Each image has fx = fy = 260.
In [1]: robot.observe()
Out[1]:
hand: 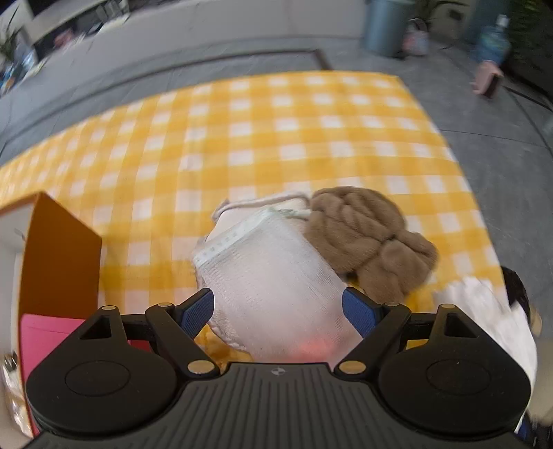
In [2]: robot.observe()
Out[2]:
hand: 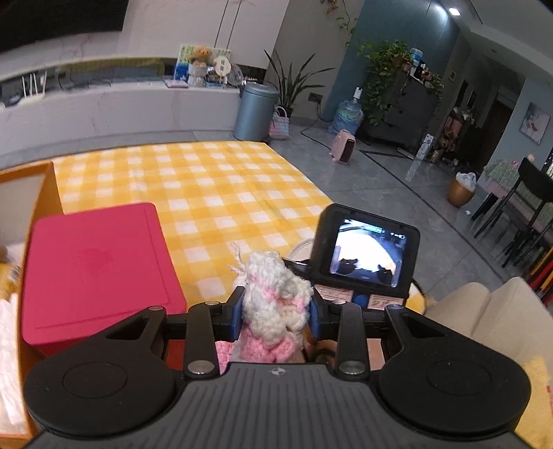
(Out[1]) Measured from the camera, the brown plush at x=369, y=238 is 0.191 m away.
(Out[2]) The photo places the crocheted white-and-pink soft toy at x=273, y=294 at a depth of 0.121 m.
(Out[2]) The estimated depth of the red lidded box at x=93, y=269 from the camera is 0.137 m.
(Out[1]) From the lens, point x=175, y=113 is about 0.333 m away.
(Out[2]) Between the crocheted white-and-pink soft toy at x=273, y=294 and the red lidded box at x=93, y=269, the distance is 0.120 m.
